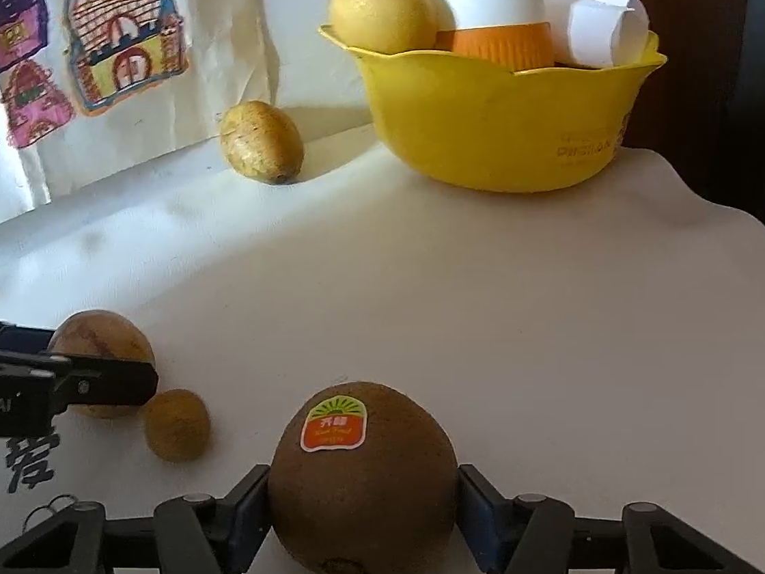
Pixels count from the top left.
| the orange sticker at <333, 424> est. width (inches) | 0.6 |
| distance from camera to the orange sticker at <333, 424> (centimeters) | 12.2 |
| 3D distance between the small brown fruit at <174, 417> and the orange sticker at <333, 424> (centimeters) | 8.8 |
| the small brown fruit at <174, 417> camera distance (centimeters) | 18.3 |
